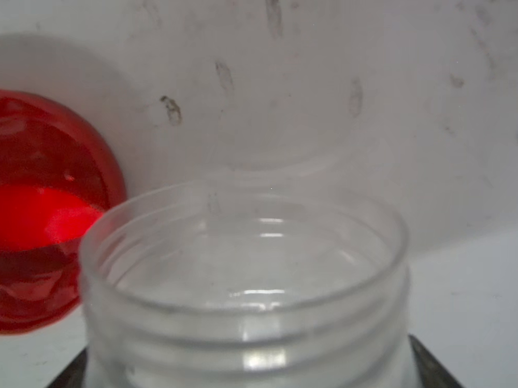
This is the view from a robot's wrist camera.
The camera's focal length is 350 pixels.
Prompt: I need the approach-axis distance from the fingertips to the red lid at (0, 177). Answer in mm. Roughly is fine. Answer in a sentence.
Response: The axial distance from the jaws to the red lid is 26 mm.

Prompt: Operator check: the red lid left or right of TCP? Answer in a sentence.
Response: With respect to the fingers, the red lid is located on the left.

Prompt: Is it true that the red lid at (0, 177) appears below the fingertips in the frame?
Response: No.

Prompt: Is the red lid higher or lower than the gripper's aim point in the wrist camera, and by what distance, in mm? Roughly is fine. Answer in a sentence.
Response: Seen from the wrist camera, the red lid sits off the gripper axis vertically, at 37 mm up.

